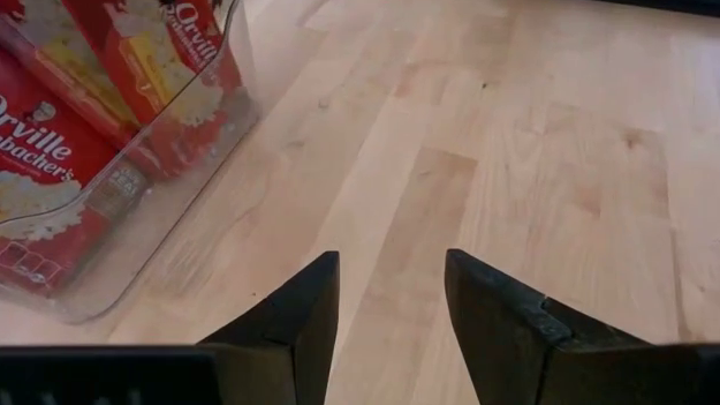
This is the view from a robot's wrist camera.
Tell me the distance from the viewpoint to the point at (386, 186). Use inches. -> The camera is 11.4 inches from the point at (386, 186).
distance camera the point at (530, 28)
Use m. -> Roughly 0.401 meters.
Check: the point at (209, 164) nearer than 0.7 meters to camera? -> yes
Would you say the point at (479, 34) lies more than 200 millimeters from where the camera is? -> yes
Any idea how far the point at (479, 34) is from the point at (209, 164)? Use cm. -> It comes to 30.6 centimeters.
